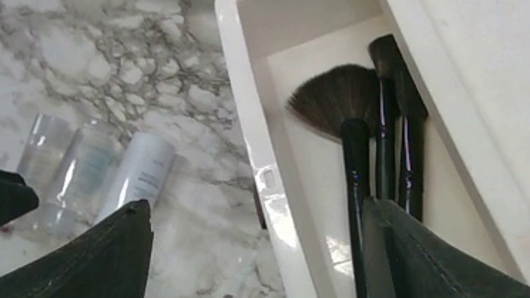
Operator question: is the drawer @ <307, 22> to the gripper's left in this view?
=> no
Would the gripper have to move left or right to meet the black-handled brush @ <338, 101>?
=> right
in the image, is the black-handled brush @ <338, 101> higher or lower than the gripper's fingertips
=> higher
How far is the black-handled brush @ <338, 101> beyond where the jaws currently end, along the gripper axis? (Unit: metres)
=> 0.163 metres
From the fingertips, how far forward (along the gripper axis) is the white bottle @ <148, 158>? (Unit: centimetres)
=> 24.2 centimetres
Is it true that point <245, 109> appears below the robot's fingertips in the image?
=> no
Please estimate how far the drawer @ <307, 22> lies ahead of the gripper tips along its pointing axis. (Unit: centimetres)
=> 21.4 centimetres
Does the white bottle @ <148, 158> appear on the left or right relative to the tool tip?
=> left
